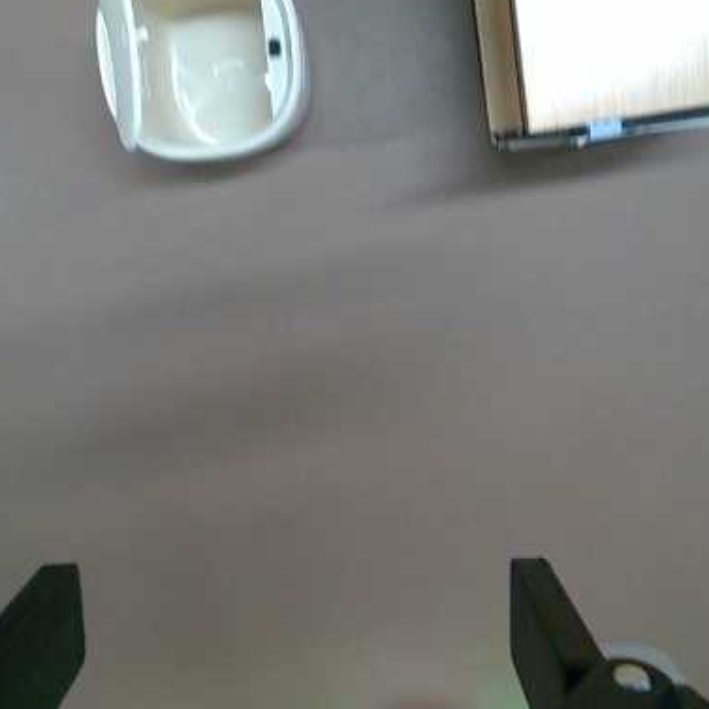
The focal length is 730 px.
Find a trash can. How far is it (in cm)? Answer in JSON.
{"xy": [204, 53], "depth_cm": 58.8}
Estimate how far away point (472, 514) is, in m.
0.669
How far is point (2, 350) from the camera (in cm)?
65.5
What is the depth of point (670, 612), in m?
0.682
